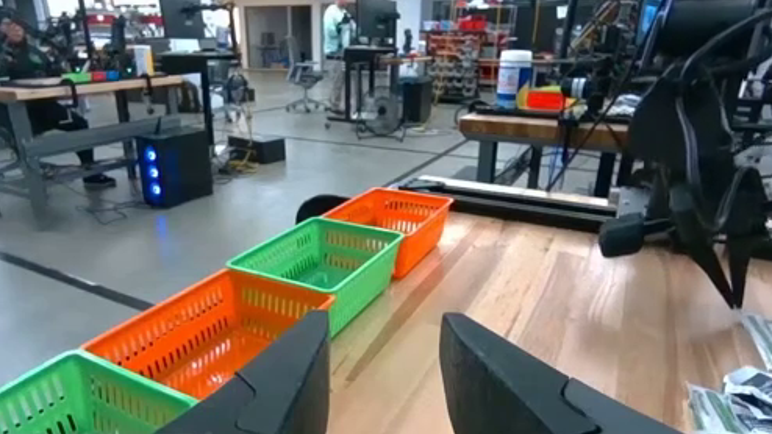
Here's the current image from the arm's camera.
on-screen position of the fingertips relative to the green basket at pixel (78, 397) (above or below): above
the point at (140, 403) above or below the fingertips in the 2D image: below
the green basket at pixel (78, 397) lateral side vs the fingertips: left
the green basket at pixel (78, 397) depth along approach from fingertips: 0.174 metres
